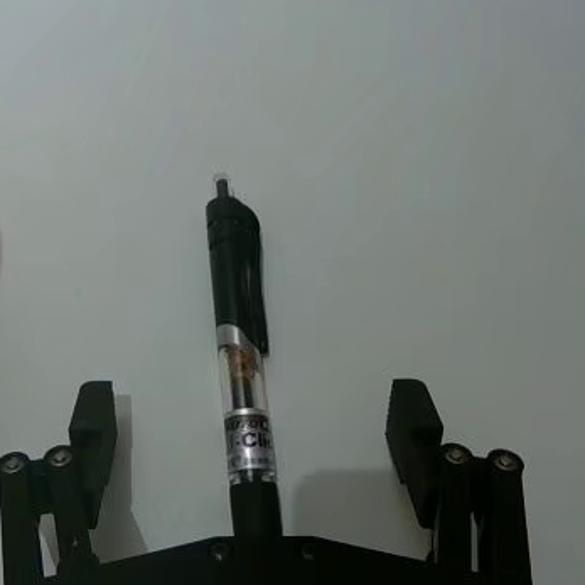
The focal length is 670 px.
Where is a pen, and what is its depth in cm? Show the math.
Pixel: (235, 246)
Edge pixels: (218, 357), (267, 353)
Size in pixels = sqrt((267 - 218)^2 + (357 - 353)^2) = 49 px
Actual size: about 1.4 cm
Distance from the camera = focal length * actual size / size in pixels = 670 * 1.4 / 49 = 19.1 cm
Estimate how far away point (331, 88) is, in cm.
24.6
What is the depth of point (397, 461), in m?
0.167
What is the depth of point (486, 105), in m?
0.242
